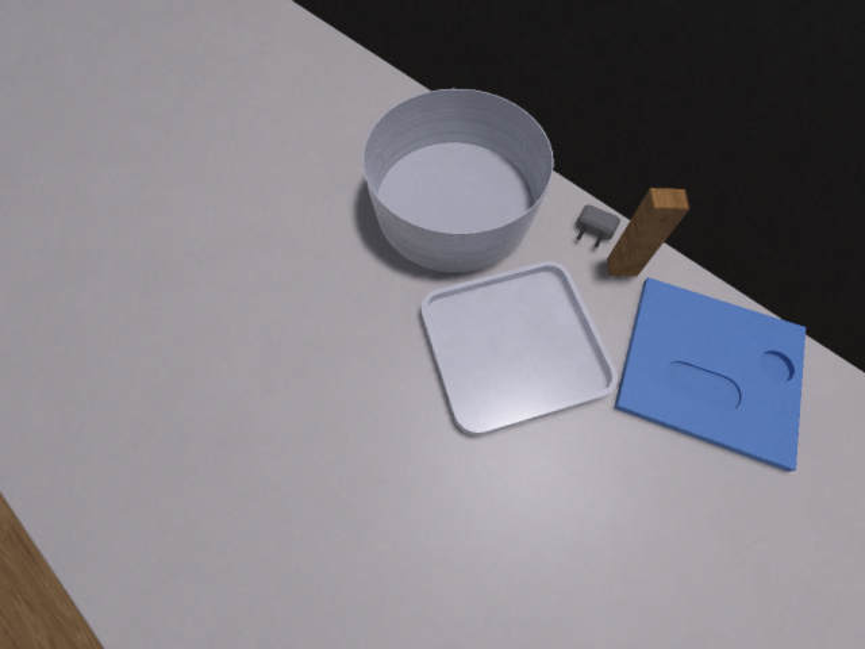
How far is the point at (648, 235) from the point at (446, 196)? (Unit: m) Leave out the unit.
0.206
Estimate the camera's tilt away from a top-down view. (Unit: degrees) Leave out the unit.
25
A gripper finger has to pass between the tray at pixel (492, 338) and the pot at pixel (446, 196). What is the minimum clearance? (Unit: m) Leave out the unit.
0.015
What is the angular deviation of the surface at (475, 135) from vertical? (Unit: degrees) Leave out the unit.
6
